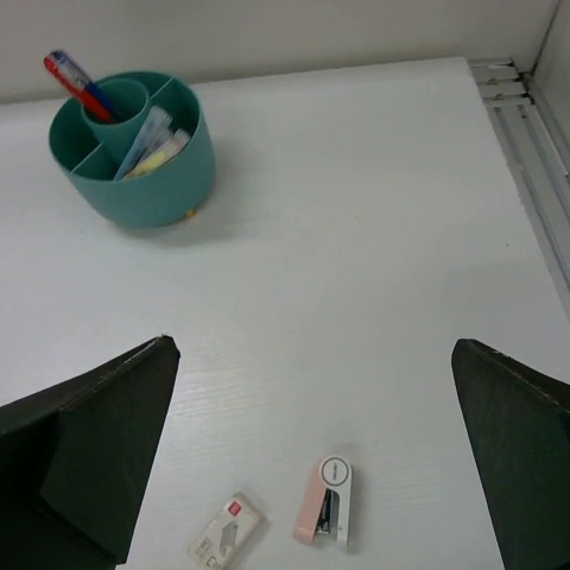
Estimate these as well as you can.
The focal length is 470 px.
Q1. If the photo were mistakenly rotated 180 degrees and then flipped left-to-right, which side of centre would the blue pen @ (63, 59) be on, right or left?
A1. Left

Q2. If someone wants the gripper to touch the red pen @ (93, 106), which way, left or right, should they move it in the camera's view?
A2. Left

